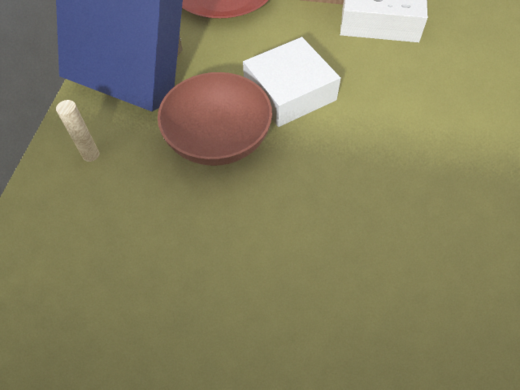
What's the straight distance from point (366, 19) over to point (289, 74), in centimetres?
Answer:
16.2 cm
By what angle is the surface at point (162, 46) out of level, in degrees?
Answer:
90 deg
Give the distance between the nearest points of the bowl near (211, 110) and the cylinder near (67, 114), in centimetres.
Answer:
8.0 cm
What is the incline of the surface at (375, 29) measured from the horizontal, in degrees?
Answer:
90 deg
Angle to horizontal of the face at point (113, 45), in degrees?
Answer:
63 deg
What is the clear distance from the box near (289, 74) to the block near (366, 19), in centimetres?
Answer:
8.0 cm
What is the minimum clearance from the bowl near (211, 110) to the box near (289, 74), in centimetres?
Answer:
0.7 cm
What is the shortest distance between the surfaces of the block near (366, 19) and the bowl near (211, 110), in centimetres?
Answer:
18.7 cm
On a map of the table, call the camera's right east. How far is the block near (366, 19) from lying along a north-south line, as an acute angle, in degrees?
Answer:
80 deg
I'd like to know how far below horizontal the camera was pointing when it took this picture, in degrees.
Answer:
58 deg
